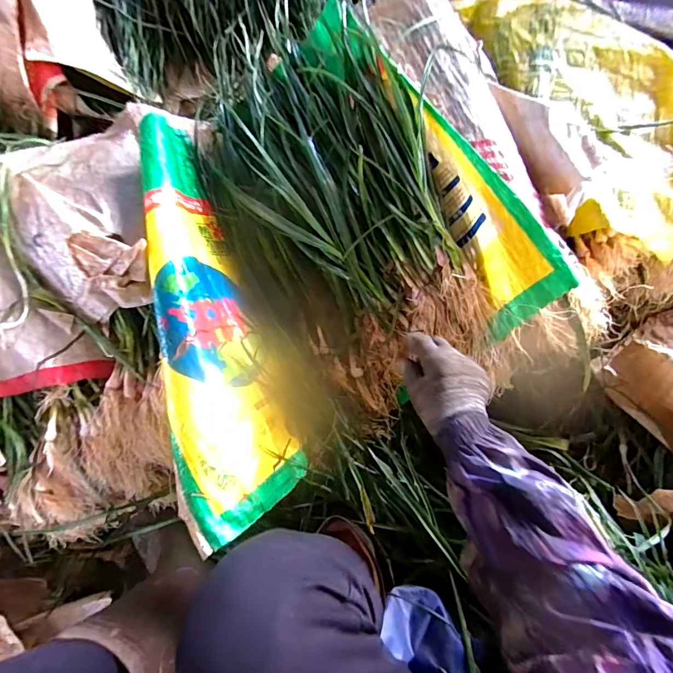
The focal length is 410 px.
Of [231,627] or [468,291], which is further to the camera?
[468,291]

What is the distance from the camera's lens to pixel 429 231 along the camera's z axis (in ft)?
1.753

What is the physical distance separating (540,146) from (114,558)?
3.069 ft

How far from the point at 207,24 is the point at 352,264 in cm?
80.2

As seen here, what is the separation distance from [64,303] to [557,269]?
2.073ft

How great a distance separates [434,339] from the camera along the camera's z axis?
1.523 ft

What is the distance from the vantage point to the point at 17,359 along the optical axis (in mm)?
544

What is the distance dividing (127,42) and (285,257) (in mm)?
768

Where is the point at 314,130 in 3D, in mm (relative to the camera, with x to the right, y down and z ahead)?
(-33, -306, 602)

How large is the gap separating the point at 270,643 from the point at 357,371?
1.261ft

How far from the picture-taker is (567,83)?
1.984 ft

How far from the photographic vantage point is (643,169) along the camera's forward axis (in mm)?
535

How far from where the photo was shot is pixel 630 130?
0.565 metres

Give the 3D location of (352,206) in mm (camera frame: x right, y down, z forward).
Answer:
(22, -183, 569)

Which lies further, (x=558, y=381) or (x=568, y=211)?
(x=558, y=381)

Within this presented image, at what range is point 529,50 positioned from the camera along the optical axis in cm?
63.0

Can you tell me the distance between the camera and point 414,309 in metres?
0.537

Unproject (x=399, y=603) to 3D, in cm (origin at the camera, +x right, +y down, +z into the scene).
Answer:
(8.3, 35.1, 53.4)

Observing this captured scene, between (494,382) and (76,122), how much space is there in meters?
1.031

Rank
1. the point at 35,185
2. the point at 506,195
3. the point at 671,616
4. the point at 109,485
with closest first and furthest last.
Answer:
the point at 671,616
the point at 506,195
the point at 109,485
the point at 35,185

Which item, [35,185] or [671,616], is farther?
[35,185]

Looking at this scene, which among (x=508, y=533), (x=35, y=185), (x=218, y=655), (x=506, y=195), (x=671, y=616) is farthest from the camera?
(x=35, y=185)

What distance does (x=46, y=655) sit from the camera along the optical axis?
38.8 centimetres
